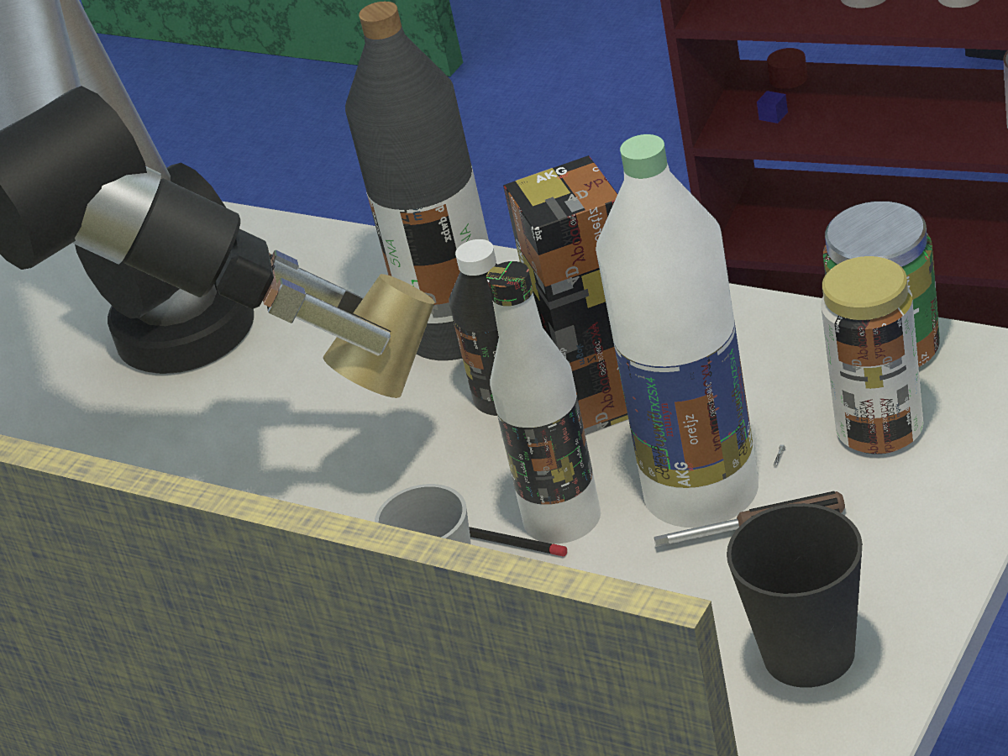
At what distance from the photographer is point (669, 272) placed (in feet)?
5.133

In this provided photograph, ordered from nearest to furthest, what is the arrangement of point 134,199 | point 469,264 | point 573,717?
point 573,717 < point 134,199 < point 469,264

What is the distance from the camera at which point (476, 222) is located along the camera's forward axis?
186.9cm

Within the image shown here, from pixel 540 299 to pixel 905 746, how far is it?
45.8 cm

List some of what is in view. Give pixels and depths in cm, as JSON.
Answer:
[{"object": "cup", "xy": [795, 564], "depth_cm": 158.3}, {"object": "bottle", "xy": [539, 416], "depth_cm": 164.5}]

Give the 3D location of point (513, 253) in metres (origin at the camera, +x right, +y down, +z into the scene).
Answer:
(0.009, -0.110, 2.029)

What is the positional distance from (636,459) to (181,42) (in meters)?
2.659

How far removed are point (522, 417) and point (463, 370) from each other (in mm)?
270

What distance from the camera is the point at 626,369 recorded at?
1640mm

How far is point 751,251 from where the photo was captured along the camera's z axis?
3055 millimetres

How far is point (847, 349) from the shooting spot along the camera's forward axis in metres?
1.673

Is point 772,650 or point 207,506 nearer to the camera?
point 207,506

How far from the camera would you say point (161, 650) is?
1361mm

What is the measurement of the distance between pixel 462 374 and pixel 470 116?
1960 millimetres

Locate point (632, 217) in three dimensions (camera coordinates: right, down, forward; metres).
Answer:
(0.088, -0.109, 1.563)

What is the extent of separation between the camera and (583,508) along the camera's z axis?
5.610 ft

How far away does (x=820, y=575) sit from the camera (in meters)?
1.583

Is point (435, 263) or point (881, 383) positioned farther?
point (435, 263)
